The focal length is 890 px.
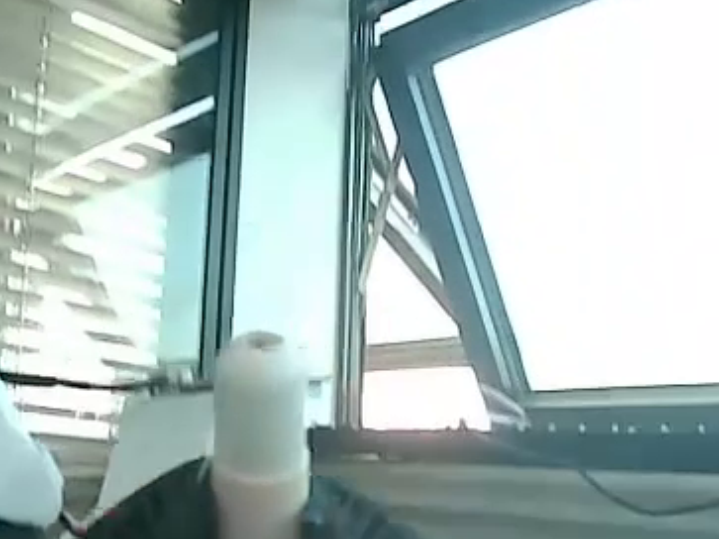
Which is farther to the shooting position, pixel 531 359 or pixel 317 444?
pixel 531 359

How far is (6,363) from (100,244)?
13.5cm

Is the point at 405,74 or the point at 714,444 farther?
the point at 405,74

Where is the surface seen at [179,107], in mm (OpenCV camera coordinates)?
(-173, -155, 858)

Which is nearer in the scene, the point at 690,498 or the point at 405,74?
the point at 690,498

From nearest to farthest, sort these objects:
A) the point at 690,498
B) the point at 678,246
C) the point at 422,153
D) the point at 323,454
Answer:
the point at 690,498 → the point at 323,454 → the point at 678,246 → the point at 422,153

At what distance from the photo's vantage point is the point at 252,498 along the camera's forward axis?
0.371 ft

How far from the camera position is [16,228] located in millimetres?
736

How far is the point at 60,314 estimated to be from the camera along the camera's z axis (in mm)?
750

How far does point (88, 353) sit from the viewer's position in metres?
0.76

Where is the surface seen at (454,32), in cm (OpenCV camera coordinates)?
(9.9, -24.7, 95.6)

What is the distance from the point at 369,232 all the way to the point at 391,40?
0.732ft

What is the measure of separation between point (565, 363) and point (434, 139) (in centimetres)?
27.6

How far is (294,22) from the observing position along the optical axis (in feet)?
3.04

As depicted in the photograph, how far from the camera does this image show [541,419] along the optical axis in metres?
0.91

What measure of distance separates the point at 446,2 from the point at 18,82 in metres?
0.44

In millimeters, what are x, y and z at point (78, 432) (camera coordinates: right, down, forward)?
(-229, 133, 713)

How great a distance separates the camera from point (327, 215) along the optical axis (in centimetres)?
91.0

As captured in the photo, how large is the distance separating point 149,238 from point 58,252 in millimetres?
90

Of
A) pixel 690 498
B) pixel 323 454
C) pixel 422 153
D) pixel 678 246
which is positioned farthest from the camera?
pixel 422 153

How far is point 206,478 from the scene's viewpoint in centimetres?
11.8

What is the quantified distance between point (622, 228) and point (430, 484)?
40.7cm

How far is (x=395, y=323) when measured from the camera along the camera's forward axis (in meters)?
1.17
